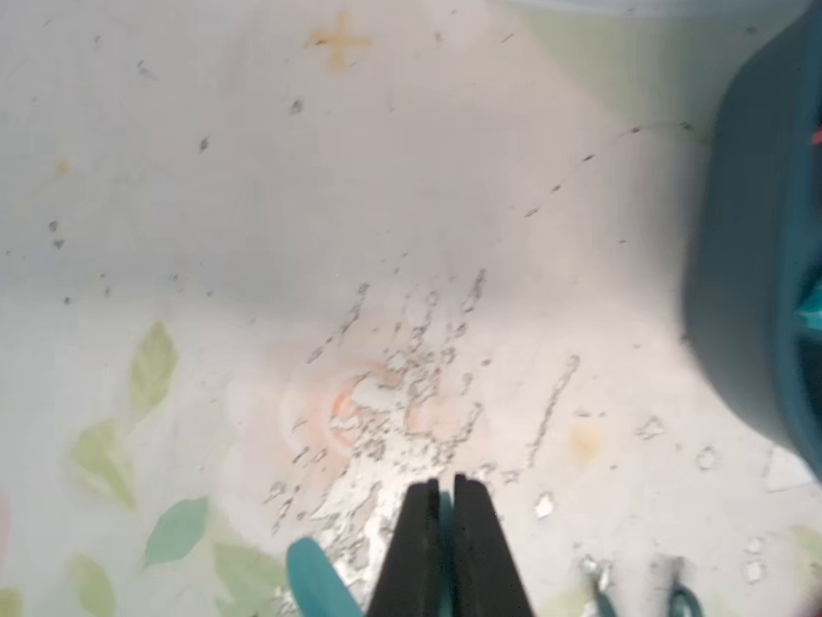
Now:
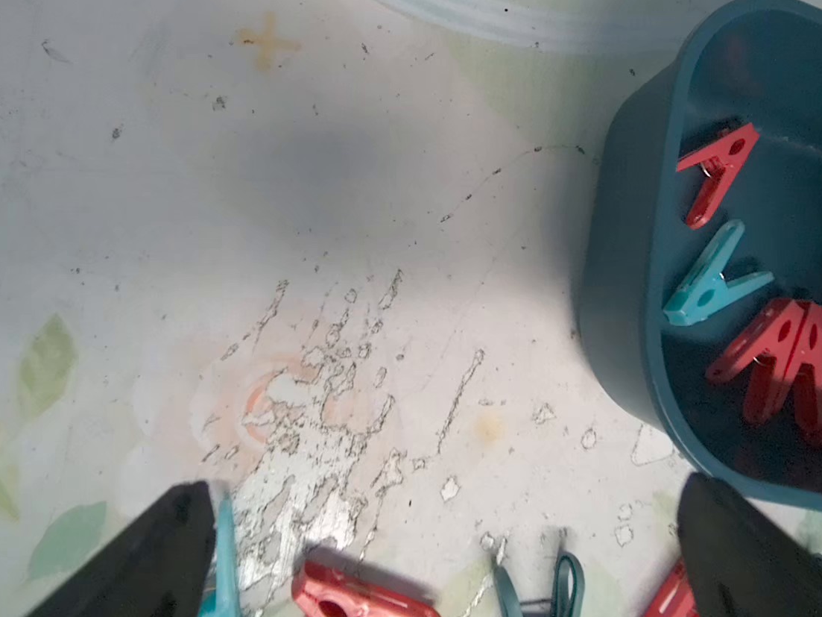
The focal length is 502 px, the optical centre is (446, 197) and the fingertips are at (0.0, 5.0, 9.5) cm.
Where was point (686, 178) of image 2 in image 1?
out of view
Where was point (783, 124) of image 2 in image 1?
out of view
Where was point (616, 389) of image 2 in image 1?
[739, 404]
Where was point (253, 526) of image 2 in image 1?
[343, 530]
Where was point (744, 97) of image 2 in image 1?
out of view
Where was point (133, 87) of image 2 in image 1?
[217, 98]
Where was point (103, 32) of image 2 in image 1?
[188, 48]
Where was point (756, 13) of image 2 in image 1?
out of view
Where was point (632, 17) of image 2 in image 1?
out of view
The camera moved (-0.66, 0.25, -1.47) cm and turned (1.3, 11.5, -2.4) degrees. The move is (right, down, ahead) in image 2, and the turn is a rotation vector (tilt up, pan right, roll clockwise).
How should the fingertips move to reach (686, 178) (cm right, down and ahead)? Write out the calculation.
In image 1: out of view, so can't triangulate
Depth by eye ~ 23.7 cm
Right of the camera = (x - centre x) * depth / focal length = (686 - 446) * 23.7 / 502 = 11.3 cm
Down from the camera = (y - centre y) * depth / focal length = (178 - 197) * 23.7 / 502 = -0.9 cm
From the fingertips = (right, down, depth) - fingertips = (11.3, -0.9, 23.7) - (0.0, 5.0, 9.5) = (11.3, -5.9, 14.2) cm
If I closed now, would that point be between the fingertips? no
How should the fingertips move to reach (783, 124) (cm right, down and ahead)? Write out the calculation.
In image 1: out of view, so can't triangulate
Depth by eye ~ 24.9 cm
Right of the camera = (x - centre x) * depth / focal length = (783 - 446) * 24.9 / 502 = 16.7 cm
Down from the camera = (y - centre y) * depth / focal length = (124 - 197) * 24.9 / 502 = -3.6 cm
From the fingertips = (right, down, depth) - fingertips = (16.7, -3.6, 24.9) - (0.0, 5.0, 9.5) = (16.7, -8.6, 15.4) cm
If I closed now, would that point be between the fingertips? no
